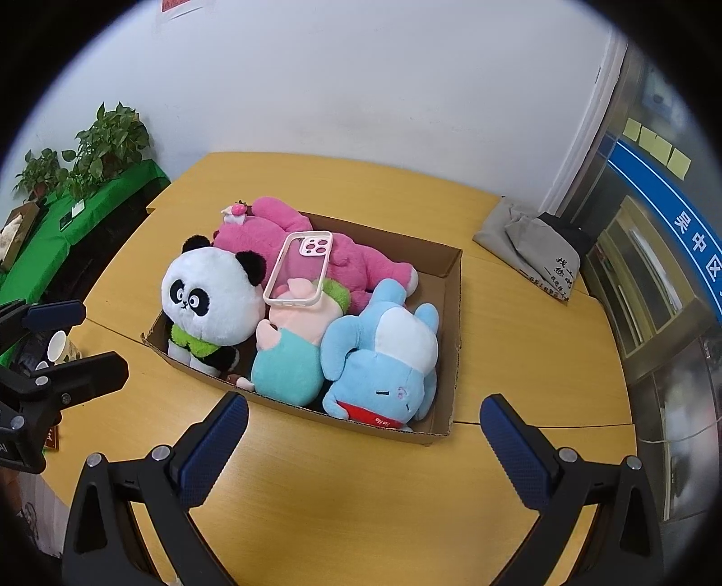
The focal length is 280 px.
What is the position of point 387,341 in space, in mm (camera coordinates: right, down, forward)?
(30, 35, 335)

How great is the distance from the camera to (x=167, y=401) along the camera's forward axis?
30.9 centimetres

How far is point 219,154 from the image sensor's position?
749 mm

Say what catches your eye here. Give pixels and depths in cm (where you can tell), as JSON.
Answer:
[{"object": "green-covered stand", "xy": [102, 207]}, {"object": "blue plush", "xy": [384, 361], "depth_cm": 32.3}, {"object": "pink-and-teal plush", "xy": [289, 361], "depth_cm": 32.2}, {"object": "panda plush", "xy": [208, 298], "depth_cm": 30.4}, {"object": "shallow cardboard box", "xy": [451, 361], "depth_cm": 38.0}, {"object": "large pink plush", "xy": [361, 266], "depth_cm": 42.5}]

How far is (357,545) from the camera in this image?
24.5 centimetres

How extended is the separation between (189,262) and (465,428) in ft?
1.477

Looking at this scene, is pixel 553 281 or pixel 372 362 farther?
pixel 553 281

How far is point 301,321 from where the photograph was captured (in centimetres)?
33.7

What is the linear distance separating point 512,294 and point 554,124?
0.641 meters

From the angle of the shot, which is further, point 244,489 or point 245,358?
point 245,358

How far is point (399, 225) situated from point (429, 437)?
0.467 meters

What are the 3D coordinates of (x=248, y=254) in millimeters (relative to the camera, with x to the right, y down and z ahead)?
(-153, -77, 345)

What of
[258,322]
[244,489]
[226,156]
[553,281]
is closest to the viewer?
[244,489]

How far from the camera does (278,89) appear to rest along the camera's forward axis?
611 mm

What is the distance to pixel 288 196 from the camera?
0.624m

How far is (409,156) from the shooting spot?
790mm

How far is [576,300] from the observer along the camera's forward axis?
0.577 meters

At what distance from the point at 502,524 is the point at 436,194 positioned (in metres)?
0.804
